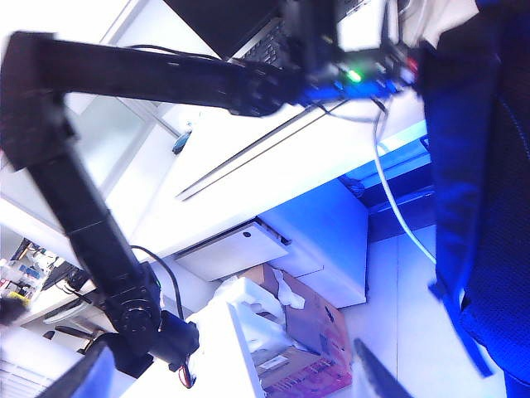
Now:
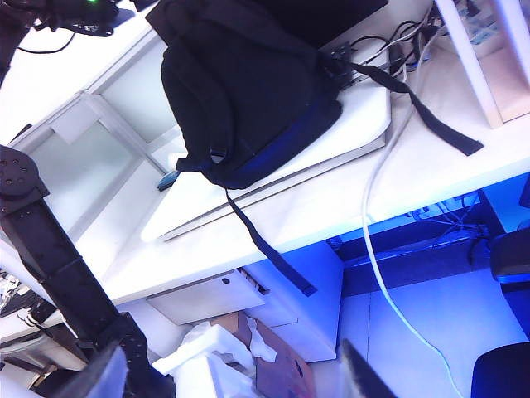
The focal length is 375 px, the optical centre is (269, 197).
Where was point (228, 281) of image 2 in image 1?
[250, 234]
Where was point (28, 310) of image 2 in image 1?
[65, 280]
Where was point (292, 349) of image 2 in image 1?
[321, 296]
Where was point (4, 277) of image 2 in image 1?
[43, 253]
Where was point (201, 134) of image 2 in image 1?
hidden
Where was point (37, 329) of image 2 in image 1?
[76, 296]
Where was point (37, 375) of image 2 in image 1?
[87, 340]
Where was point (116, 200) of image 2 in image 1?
[133, 166]
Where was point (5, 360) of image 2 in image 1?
[55, 328]
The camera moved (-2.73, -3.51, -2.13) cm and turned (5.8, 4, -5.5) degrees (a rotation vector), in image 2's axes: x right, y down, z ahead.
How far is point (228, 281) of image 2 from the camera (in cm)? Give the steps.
In image 1: (250, 234)
Lens distortion: small
Without the rotation = (250, 234) rotated by (-5.8, -4, 5.5) degrees = (218, 270)
Parallax in y = 270 - 281 = -11 px
Pixels from centre = 270 - 197 = 73 px
Depth = (focal length * move down - pixels from centre * move ahead) / parallax = (375 * (-3.51) - 73 * (-2.13)) / (-11) = (-1316.25 - (-155.49)) / (-11) = -1160.76 / (-11) = 105.5 cm
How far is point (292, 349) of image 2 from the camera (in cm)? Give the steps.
In image 1: (321, 296)
Lens distortion: small
Without the rotation = (321, 296) rotated by (-5.8, -4, 5.5) degrees = (284, 340)
Parallax in y = 340 - 349 = -9 px, too small to triangulate
Estimated depth ≈ 126.1 cm
